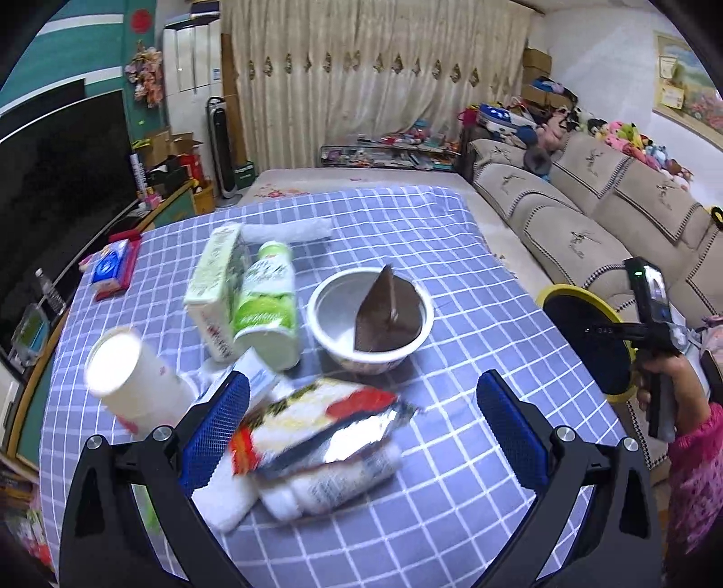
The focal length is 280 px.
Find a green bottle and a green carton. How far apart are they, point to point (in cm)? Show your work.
Green bottle: at (269, 308), depth ≈ 19.9 cm
Green carton: at (217, 290), depth ≈ 18.6 cm
Offset across the image ≈ 4.0 cm
Depth offset = 19.9 − 18.6 = 1.3 cm
Total distance = √(offset across the image² + depth offset²) = √(4.0² + 1.3²) = 4.2 cm
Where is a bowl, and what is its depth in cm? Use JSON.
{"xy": [371, 317], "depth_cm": 21.2}
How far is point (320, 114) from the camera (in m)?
2.24
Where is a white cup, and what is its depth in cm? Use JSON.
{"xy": [131, 380], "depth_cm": 11.8}
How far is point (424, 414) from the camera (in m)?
0.20
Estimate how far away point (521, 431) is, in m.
0.07
